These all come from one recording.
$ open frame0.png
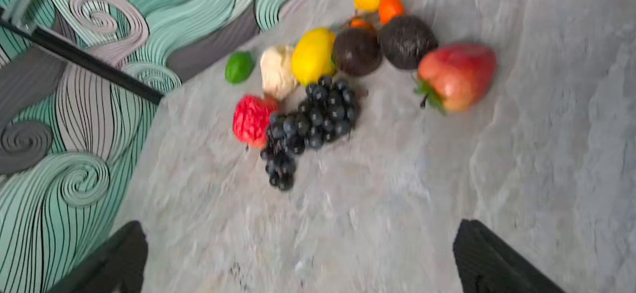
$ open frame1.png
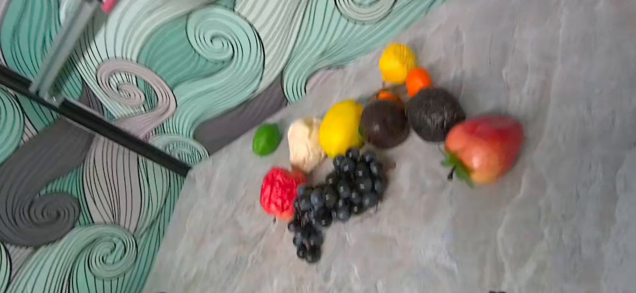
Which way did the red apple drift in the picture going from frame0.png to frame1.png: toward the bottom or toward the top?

toward the bottom

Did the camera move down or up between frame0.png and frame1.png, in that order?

up

